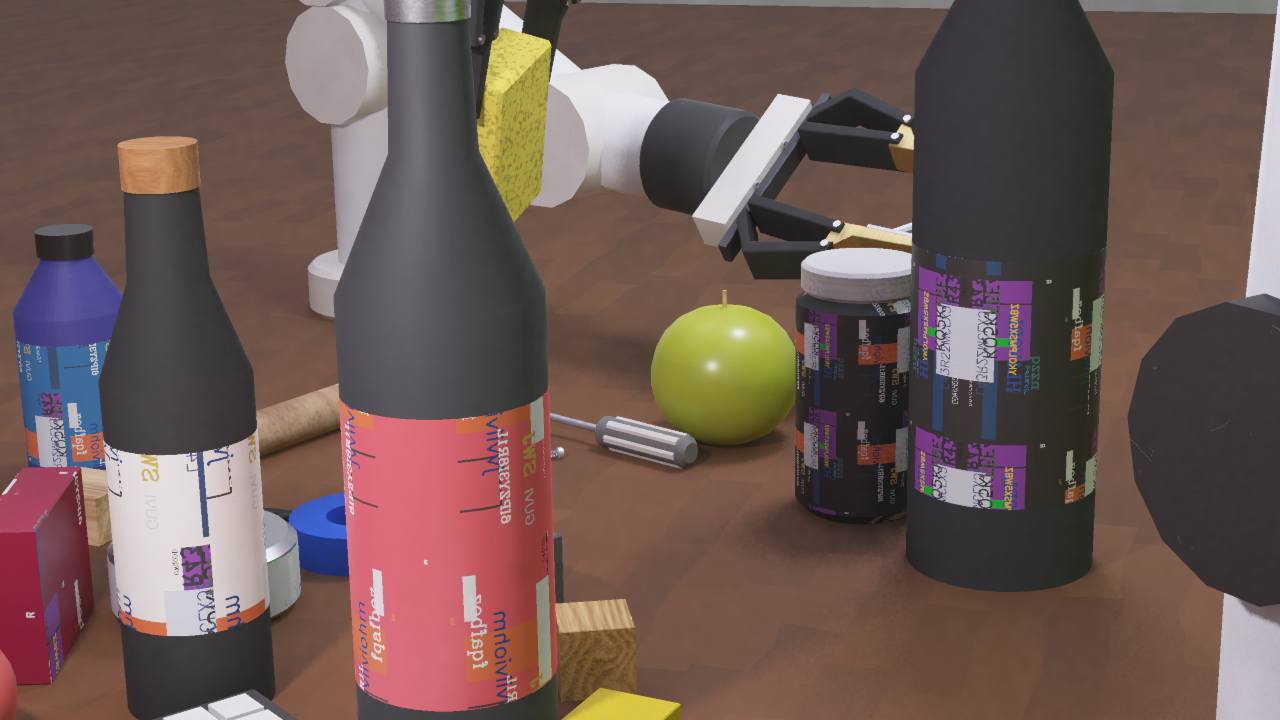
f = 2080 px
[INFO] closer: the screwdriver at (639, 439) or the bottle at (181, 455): the bottle
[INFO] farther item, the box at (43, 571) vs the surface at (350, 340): the box at (43, 571)
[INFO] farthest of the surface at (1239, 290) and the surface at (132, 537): the surface at (1239, 290)
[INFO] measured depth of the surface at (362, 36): 1.383 m
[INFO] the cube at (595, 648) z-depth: 0.845 m
